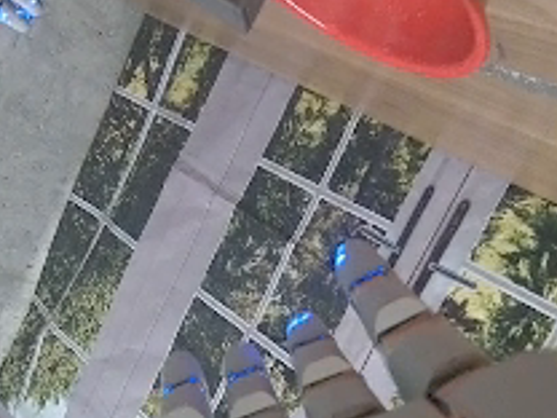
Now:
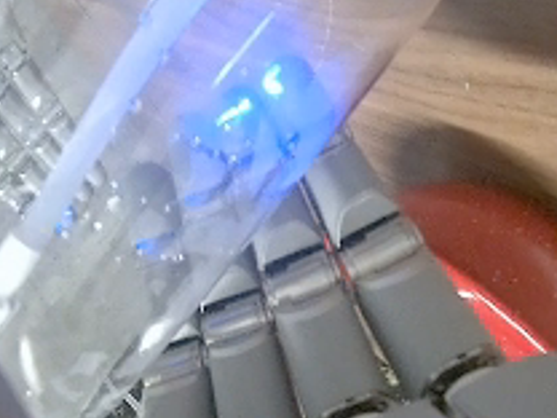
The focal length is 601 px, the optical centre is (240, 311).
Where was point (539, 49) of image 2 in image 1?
out of view
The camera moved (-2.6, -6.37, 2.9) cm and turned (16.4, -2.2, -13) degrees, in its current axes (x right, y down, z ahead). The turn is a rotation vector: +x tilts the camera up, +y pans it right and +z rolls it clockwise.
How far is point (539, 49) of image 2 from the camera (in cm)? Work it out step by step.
Match in image 1: out of view, so can't triangulate
Depth ≈ 18.0 cm
